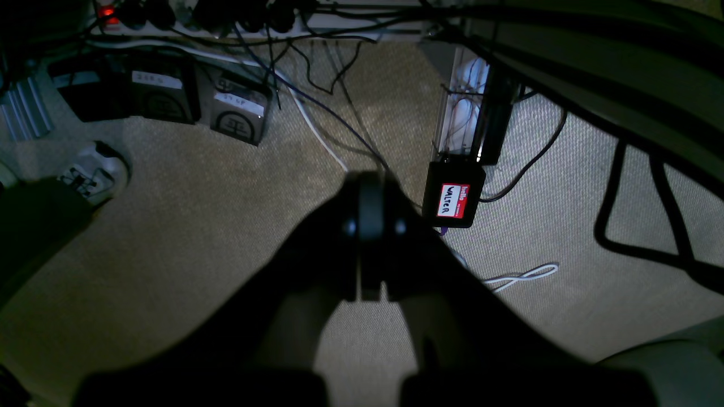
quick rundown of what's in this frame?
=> Dim view down onto a carpeted floor, with a dark gripper silhouette in the middle. Cables and small black boxes are along the top, and someone's shoe and trouser leg are at the left. A large dark object with thick straps or cables fills the top right.
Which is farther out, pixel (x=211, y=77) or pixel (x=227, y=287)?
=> pixel (x=227, y=287)
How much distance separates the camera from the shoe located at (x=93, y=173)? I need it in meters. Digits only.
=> 0.651
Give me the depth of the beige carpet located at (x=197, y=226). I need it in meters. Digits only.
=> 0.742
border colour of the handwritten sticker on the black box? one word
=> Red
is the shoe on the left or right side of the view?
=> It's on the left side.
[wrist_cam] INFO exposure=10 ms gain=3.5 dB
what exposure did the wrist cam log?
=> 10 ms
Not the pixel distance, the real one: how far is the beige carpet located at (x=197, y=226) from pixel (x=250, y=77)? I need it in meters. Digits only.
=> 0.390
